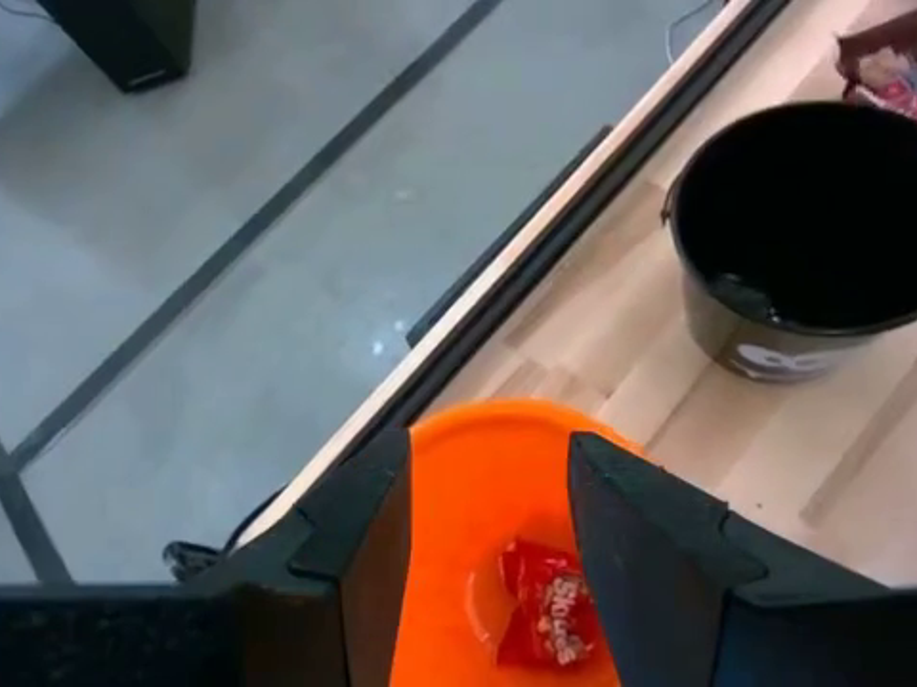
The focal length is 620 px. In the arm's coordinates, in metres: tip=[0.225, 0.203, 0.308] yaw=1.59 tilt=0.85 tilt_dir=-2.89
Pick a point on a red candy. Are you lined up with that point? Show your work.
Red candy: at (547, 607)
Spot straight below the gripper: (589, 604)
Gap right in the picture ≈ -0.023 m
Gap up in the picture ≈ -0.004 m
Picture right, in the arm's axes = (cos(yaw), sin(yaw)) = (cos(1.59), sin(1.59)) = (-0.019, 1.000)
Picture up, in the arm's axes = (-sin(yaw), cos(yaw)) = (-1.000, -0.019)
Move = gap right × picture right + gap up × picture up = -0.023 × (-0.019, 1.000) + (-0.004) × (-1.000, -0.019) = (0.004, -0.023) m
New position = tip + move = (0.225, 0.203) + (0.004, -0.023) = (0.229, 0.180) m
Length of the move = √(0.004² + (-0.023)²) = 0.023 m
Lined up (within 0.02 m)? 0.023 ≥ 0.02, so no
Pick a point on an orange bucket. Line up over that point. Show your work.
Orange bucket: at (478, 479)
Spot straight below the gripper: (589, 604)
Gap right in the picture ≈ -0.052 m
Gap up in the picture ≈ 0.063 m
Picture right, in the arm's axes = (cos(yaw), sin(yaw)) = (cos(1.59), sin(1.59)) = (-0.019, 1.000)
Picture up, in the arm's axes = (-sin(yaw), cos(yaw)) = (-1.000, -0.019)
Move = gap right × picture right + gap up × picture up = -0.052 × (-0.019, 1.000) + 0.063 × (-1.000, -0.019) = (-0.062, -0.053) m
New position = tip + move = (0.225, 0.203) + (-0.062, -0.053) = (0.163, 0.150) m
Length of the move = √((-0.062)² + (-0.053)²) = 0.082 m
Lined up before the move (within 0.02 m)? 0.082 ≥ 0.02, so no
